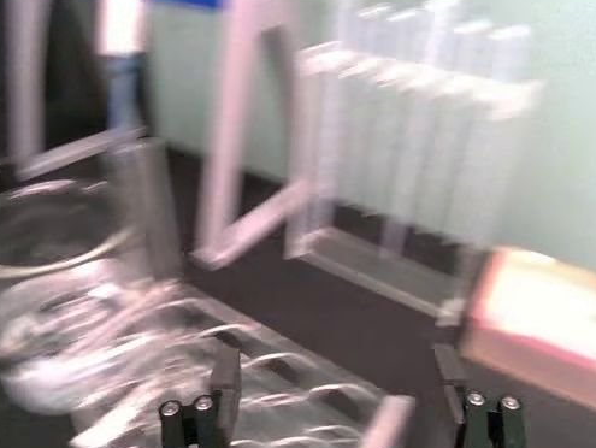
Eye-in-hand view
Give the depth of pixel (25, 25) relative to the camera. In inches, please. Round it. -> Around 19 inches.
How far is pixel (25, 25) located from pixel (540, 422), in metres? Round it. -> I'd say 0.58 metres.
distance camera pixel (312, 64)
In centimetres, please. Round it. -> Depth: 35 centimetres.
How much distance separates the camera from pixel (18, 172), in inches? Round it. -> 21 inches from the camera.
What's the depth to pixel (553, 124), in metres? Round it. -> It's roughly 0.65 metres from the lens.
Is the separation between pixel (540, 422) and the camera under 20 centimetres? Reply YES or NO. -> NO
